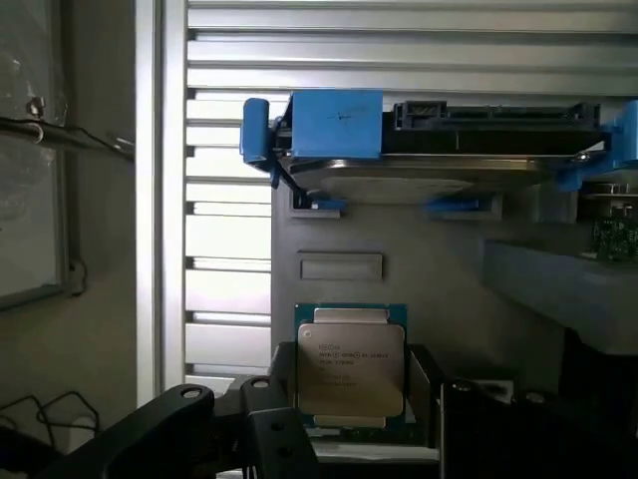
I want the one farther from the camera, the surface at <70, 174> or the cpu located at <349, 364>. the surface at <70, 174>
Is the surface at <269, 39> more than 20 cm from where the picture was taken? yes
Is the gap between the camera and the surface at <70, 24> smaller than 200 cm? yes
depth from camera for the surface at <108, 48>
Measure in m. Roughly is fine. 1.07 m
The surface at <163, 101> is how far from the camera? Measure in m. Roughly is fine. 0.28 m
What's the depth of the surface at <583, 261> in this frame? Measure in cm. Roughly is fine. 15 cm
